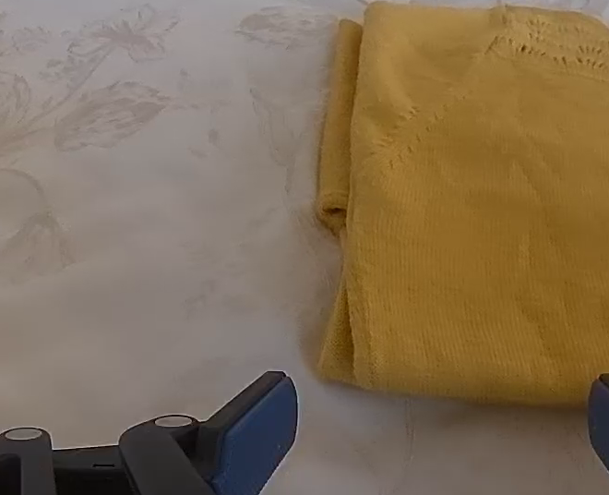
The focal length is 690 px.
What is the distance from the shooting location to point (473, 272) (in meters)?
0.23

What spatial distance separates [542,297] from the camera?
0.22 m

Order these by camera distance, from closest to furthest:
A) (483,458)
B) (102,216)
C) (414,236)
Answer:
(483,458) → (414,236) → (102,216)

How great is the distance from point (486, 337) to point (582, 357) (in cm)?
3.1

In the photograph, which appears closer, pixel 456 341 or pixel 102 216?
pixel 456 341

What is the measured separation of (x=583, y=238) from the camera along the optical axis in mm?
232

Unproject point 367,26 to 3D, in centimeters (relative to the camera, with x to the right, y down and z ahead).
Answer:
(3.0, -11.3, 33.9)

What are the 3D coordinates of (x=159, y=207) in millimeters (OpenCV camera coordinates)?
(-60, -16, 277)

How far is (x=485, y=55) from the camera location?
0.32m

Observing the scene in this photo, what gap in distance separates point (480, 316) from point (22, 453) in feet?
0.52

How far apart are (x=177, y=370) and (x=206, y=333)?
1.8 cm

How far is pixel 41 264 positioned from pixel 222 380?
3.52 inches

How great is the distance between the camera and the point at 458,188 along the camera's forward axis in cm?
25.4

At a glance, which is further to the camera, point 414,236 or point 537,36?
point 537,36

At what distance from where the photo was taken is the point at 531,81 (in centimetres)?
30.0

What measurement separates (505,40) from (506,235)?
0.14m

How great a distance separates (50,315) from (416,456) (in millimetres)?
140

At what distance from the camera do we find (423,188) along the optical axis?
0.837 feet

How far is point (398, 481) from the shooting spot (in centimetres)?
20.4

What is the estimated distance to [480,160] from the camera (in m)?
0.26

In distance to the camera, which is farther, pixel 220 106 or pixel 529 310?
pixel 220 106

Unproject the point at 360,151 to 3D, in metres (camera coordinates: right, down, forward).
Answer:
(0.022, -0.038, 0.270)

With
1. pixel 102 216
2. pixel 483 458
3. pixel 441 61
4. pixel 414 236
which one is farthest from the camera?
pixel 441 61
